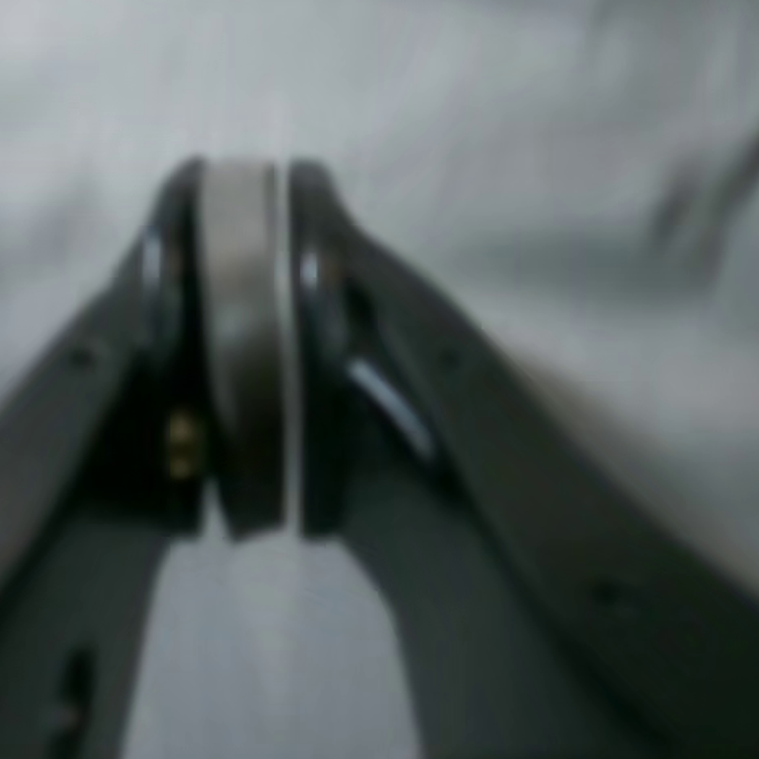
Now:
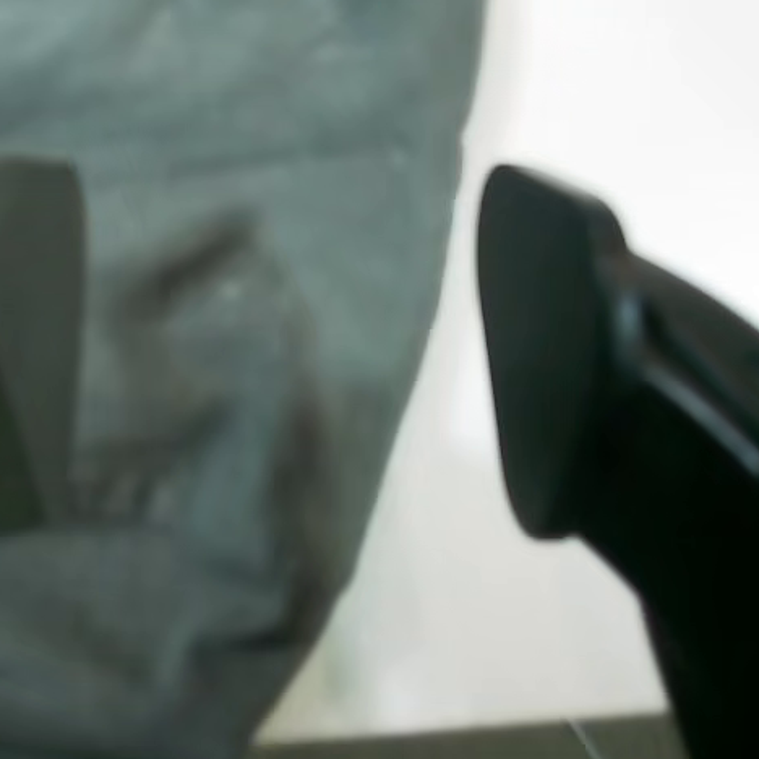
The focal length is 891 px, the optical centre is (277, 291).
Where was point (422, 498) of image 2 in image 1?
out of view
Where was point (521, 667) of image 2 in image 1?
out of view
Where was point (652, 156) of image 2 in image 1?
out of view
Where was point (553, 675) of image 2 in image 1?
out of view
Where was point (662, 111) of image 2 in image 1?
out of view
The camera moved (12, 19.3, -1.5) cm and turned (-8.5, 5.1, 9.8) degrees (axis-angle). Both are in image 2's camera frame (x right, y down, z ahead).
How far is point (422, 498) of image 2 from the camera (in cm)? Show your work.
Same point in image 1: out of view, so can't triangulate
Depth by eye: about 15.6 cm
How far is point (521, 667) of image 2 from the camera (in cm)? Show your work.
Same point in image 1: out of view, so can't triangulate
Depth by eye: about 15.2 cm
